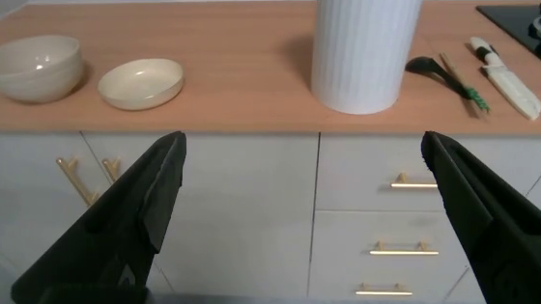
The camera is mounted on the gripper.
| pixel [388, 58] distance to camera (inches) | 15.6 |
| camera-to-drawers at [406, 214] distance (inches) | 23.2 |
| pixel [378, 43] camera distance (inches) | 14.9 |
| measured depth of pixel [152, 69] (inches) | 21.7 |
| farther from lens, pixel [238, 140] or pixel [276, 281] | pixel [276, 281] |
